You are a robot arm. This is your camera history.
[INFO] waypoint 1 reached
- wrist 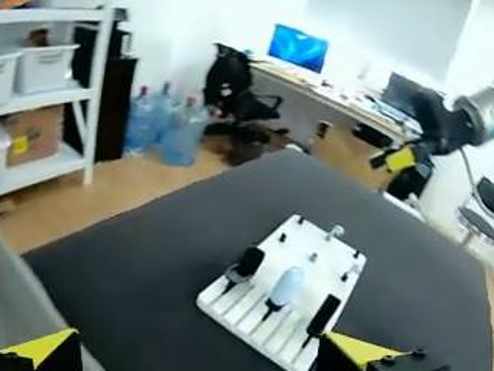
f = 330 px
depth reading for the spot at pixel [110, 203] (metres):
1.69
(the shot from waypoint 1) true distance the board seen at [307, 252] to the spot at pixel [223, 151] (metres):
2.21
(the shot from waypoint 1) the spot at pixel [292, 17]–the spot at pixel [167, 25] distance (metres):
1.33
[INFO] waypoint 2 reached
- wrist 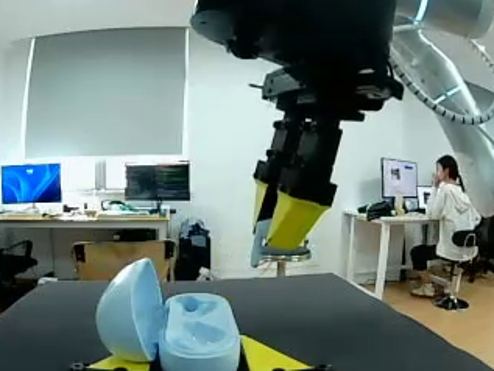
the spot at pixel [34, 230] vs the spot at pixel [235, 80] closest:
spot at pixel [34, 230]
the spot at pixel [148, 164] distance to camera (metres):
2.57
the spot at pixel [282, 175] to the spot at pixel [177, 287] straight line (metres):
0.52
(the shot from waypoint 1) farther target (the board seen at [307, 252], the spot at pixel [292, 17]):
spot at pixel [292, 17]
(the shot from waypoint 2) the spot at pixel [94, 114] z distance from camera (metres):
2.60
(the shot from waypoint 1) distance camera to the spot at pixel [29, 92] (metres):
1.26
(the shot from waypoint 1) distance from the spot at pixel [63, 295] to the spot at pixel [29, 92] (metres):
1.37
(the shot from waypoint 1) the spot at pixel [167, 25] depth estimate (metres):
2.19
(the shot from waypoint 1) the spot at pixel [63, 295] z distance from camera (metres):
0.31
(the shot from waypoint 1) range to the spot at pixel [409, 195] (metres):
2.40
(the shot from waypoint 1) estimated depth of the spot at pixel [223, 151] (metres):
2.68
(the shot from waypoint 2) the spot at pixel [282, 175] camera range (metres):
0.19
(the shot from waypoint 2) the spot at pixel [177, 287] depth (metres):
0.64
